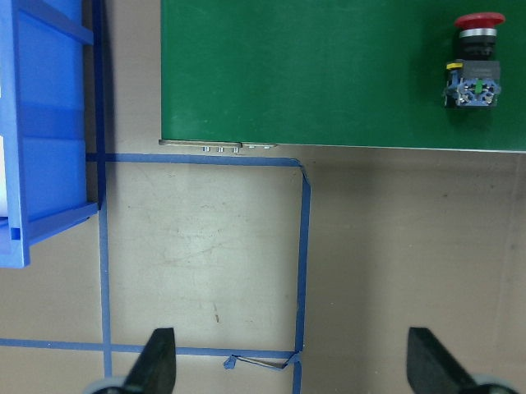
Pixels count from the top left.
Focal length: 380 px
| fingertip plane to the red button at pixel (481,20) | 7.2 inches. |
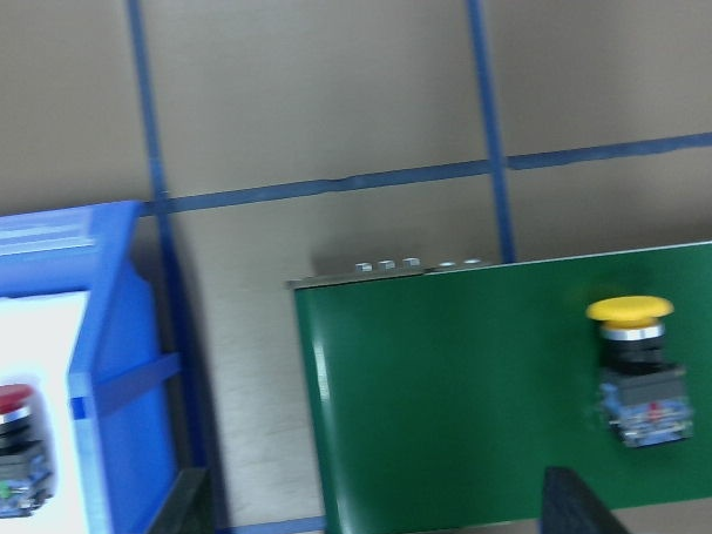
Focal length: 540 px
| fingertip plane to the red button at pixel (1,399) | 6.5 inches. |
